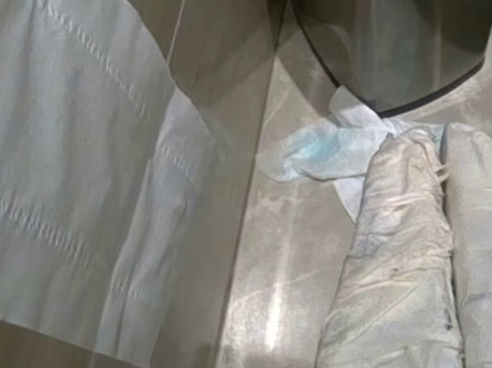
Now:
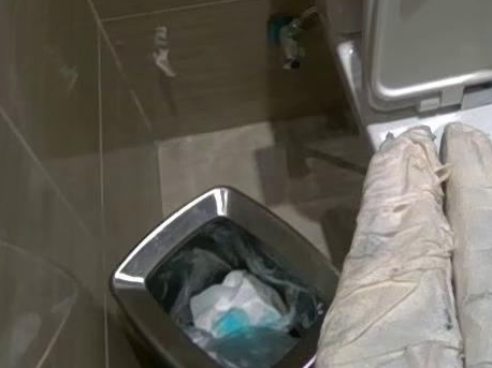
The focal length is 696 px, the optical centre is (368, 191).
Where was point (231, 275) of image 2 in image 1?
out of view
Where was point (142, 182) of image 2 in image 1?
out of view
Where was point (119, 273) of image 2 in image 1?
out of view
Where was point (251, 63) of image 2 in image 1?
out of view
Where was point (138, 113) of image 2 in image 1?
out of view
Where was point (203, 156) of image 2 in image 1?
out of view
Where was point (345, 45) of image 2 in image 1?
out of view
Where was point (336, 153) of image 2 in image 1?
out of view
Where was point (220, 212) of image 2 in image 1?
out of view
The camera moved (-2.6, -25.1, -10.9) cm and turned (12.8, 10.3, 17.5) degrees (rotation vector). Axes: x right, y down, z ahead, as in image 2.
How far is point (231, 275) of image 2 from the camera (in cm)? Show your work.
Same point in image 1: out of view, so can't triangulate
Depth ≈ 85.7 cm
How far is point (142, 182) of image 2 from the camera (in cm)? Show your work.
Same point in image 1: out of view, so can't triangulate
Depth ≈ 100.5 cm
